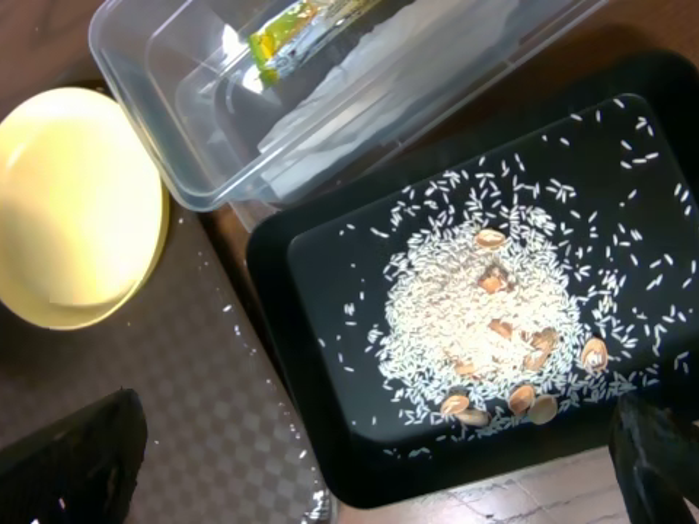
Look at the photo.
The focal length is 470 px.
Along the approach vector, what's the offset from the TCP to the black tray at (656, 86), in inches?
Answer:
About 8.3 inches
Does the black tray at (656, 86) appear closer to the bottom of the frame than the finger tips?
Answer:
No
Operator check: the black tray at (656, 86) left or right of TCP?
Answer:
Right
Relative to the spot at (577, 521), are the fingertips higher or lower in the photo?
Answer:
Higher
